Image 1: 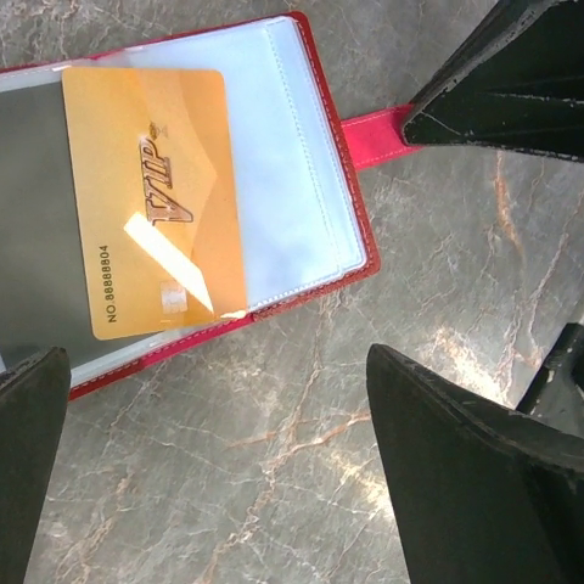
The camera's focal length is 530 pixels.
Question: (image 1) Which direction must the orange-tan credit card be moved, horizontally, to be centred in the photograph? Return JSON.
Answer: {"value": "right"}

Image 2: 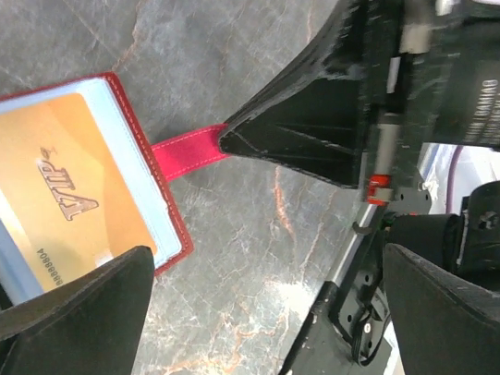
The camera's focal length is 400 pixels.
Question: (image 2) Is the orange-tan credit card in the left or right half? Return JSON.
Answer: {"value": "left"}

